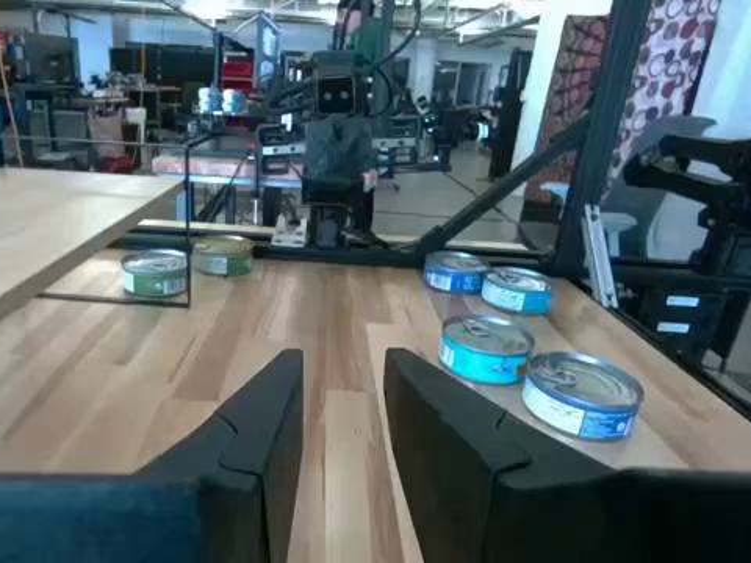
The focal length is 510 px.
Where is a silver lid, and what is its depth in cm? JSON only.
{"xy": [149, 260], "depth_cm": 61.9}
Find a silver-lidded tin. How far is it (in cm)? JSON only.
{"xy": [584, 396], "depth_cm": 39.3}
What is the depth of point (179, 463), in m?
0.060
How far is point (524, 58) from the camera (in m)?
3.484
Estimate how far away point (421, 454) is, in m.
0.084
